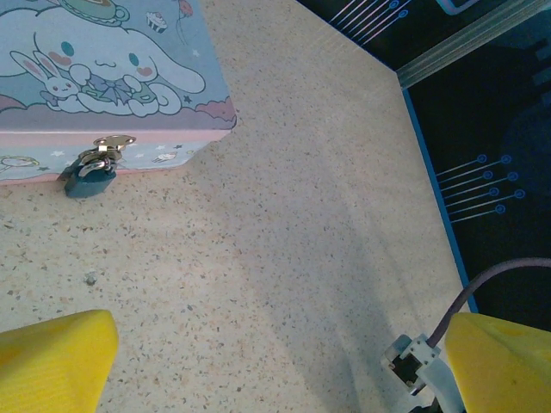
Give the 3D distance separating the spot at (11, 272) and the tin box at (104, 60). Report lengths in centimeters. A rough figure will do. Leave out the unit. 13
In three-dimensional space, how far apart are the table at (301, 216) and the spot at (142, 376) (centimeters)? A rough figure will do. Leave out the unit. 22
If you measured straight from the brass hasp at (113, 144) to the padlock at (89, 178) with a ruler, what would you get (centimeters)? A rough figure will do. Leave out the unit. 3
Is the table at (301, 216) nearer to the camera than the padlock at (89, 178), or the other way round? padlock
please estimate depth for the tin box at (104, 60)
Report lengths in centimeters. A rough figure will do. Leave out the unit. 18
